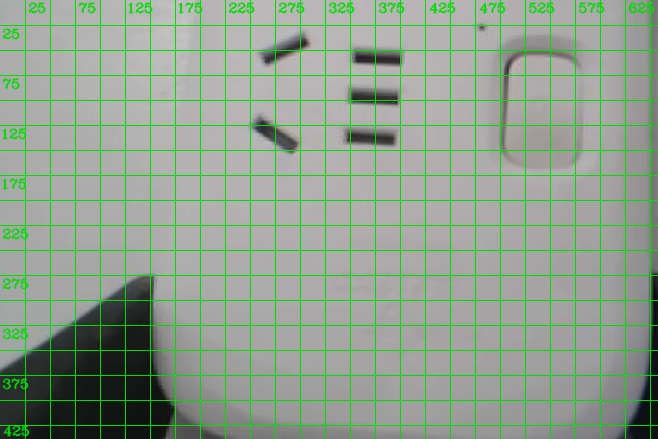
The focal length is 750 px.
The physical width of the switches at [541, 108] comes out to 1.1 centimetres.
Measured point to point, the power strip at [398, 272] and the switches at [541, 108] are 3.2 centimetres apart.
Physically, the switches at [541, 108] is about 1.7 centimetres in length.
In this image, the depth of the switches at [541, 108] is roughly 11.0 centimetres.
